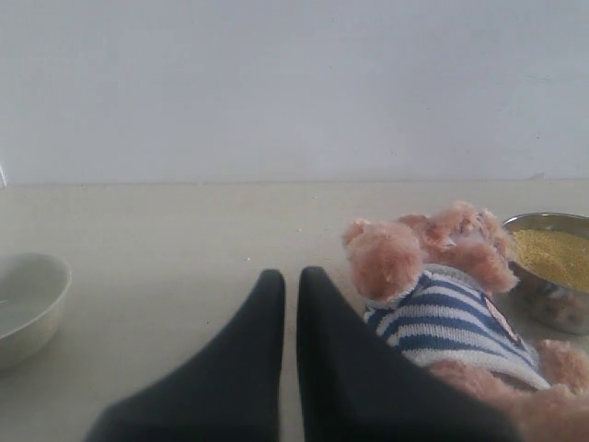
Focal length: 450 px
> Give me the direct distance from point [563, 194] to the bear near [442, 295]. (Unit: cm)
around 49.0 cm
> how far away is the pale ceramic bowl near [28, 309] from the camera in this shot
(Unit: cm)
around 45.0 cm
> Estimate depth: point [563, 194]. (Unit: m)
around 0.679 m
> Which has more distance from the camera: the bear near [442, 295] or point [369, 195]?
point [369, 195]
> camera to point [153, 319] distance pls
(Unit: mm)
around 443 mm
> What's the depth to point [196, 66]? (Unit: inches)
around 26.0 in
